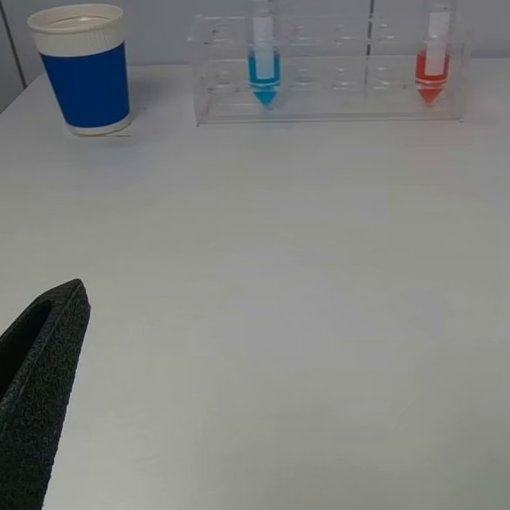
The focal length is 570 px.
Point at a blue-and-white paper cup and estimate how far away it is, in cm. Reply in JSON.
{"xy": [79, 31], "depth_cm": 44.5}
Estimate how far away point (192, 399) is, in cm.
27.3
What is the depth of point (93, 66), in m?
0.47
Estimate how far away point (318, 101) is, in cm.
51.8
